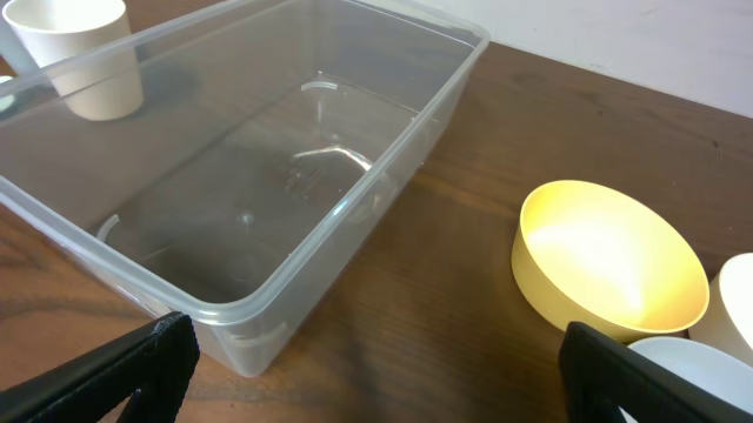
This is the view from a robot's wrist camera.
Q: Of the two sideways gaps around the white cup at pixel (98, 86), is the gap to the left border the larger one?
A: no
Q: Taking x to grow rightward, would the offset dx = x_object - x_centre for the white cup at pixel (98, 86) be positive or negative?
A: negative
Q: Is a small leftward camera yaw a good way to centre the yellow bowl at pixel (607, 269)?
A: no
